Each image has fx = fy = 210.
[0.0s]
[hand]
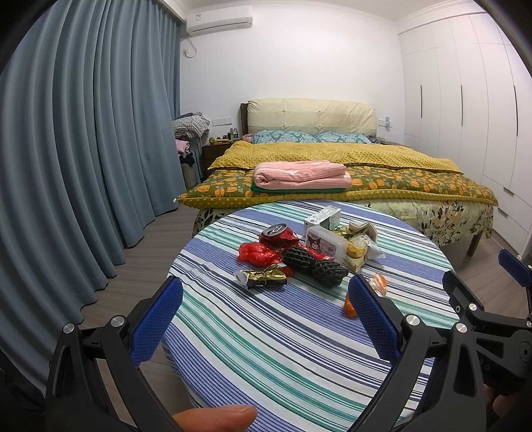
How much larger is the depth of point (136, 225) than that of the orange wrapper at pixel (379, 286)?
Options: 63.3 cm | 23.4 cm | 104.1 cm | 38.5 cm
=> 104.1 cm
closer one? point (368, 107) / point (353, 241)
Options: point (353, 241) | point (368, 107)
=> point (353, 241)
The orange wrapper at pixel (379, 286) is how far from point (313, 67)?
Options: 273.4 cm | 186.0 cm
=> 273.4 cm
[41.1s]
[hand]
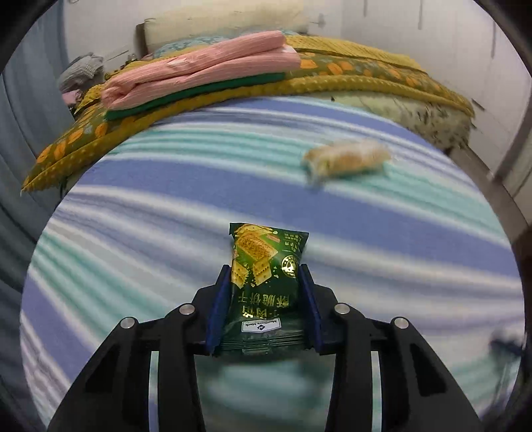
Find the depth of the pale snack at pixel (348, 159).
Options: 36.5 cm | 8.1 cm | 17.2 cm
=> 17.2 cm
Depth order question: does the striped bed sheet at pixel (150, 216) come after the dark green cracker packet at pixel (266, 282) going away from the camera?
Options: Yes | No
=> Yes
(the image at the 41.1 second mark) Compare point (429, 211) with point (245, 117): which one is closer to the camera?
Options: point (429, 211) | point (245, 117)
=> point (429, 211)
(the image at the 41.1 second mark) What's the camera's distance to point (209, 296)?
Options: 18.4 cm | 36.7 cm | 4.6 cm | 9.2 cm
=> 9.2 cm
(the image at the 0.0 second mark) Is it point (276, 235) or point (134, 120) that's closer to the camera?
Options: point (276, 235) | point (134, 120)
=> point (276, 235)
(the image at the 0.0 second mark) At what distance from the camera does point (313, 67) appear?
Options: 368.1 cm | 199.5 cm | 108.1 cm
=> 199.5 cm
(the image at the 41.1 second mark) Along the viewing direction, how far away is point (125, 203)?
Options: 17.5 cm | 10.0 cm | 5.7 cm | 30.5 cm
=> 17.5 cm
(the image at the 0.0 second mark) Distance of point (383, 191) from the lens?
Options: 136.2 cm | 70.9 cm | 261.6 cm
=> 70.9 cm
